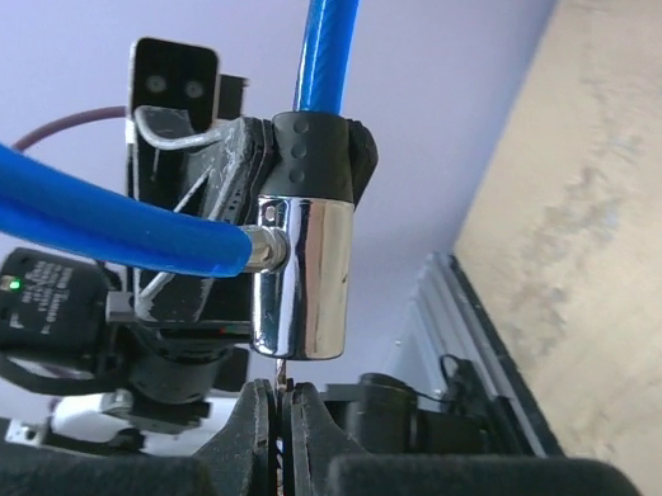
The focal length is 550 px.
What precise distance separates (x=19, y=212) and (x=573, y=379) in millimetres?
420

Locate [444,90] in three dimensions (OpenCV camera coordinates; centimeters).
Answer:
(12.6, -17.6, 63.6)

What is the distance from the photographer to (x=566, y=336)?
432mm

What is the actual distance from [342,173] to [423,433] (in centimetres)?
37.7

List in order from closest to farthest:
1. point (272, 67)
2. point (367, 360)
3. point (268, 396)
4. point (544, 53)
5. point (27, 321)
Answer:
1. point (268, 396)
2. point (27, 321)
3. point (544, 53)
4. point (272, 67)
5. point (367, 360)

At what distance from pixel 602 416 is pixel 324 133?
0.335 m

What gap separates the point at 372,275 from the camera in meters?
0.753

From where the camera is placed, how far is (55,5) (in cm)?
56.3

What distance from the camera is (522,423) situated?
459 millimetres

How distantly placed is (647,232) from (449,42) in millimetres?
327

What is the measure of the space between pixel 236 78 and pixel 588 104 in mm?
327

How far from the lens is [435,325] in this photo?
0.666m

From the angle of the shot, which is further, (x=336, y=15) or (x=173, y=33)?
(x=173, y=33)

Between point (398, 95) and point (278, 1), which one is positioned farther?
point (398, 95)

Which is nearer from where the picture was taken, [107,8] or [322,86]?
[322,86]

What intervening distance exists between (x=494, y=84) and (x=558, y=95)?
12.2cm

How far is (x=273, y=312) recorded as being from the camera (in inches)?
4.95

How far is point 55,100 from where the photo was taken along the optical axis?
1.991ft

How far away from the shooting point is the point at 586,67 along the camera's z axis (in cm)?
48.8

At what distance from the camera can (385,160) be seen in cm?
67.2

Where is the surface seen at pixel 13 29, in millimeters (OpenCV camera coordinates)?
(-338, -233, 568)

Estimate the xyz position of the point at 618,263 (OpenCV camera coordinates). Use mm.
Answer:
(198, 11, 395)

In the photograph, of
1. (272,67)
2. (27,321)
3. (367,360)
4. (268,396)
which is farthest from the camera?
(367,360)
